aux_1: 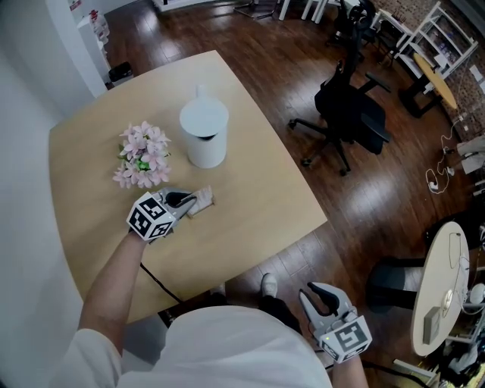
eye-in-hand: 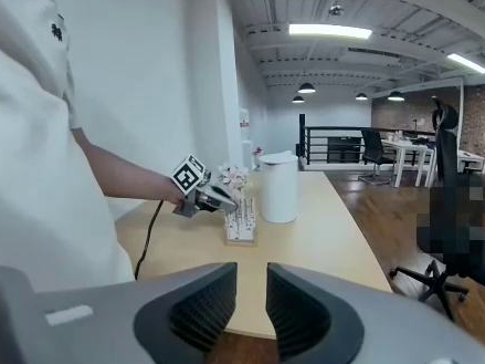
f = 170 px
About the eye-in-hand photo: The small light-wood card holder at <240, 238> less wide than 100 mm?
Yep.
